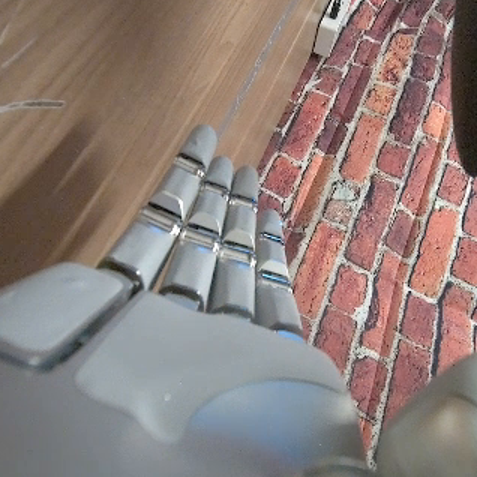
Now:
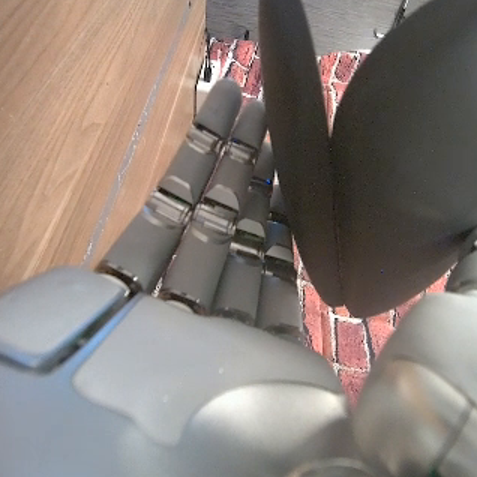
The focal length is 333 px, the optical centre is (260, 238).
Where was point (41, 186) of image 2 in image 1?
[181, 91]
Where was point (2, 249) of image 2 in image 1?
[148, 138]
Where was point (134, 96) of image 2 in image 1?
[265, 22]
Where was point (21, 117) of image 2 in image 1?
[179, 24]
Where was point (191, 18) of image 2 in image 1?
out of view
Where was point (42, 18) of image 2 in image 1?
out of view
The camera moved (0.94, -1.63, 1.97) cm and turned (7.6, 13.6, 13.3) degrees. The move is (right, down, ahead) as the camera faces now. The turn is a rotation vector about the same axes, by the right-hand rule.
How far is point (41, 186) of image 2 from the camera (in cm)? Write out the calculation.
In image 1: (181, 91)
Lens distortion: small, but non-square pixels can throw off triangulation
Depth ≈ 23.6 cm
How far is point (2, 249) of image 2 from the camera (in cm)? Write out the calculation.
In image 1: (148, 138)
Lens distortion: small, but non-square pixels can throw off triangulation
Depth ≈ 20.5 cm
